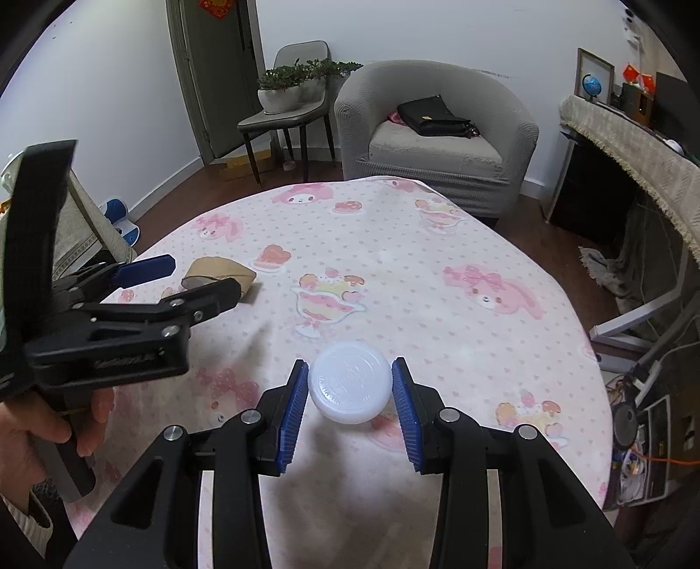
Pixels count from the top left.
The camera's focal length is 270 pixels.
1. I need to know: is the round white plastic lid at (x=348, y=387) nearer the camera than the spot at pixel (x=298, y=212) is?
yes
2. I need to know: is the spot at pixel (x=261, y=377) nearer the camera than the tablecloth at (x=437, y=272) is?
yes
3. I need to know: is the spot at pixel (x=319, y=176) nearer the camera than the spot at pixel (x=229, y=286) is?
no
